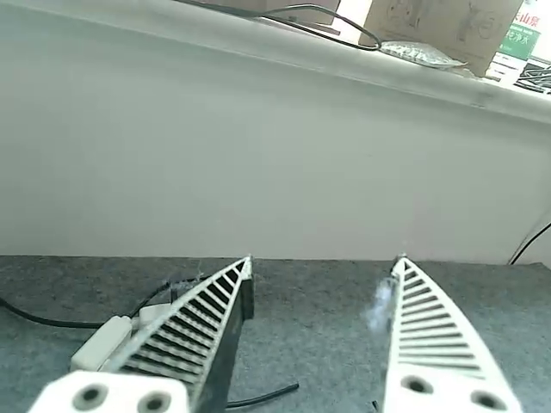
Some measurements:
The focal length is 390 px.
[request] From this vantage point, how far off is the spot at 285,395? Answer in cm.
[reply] Estimated at 33.7 centimeters.
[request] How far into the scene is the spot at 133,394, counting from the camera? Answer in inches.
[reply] The depth is 2.7 inches.
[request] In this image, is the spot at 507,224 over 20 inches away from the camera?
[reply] Yes
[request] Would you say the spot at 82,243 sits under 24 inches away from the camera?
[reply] Yes
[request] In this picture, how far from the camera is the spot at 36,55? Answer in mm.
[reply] That's 321 millimeters.
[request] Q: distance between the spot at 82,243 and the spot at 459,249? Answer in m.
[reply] Estimated: 0.533 meters.
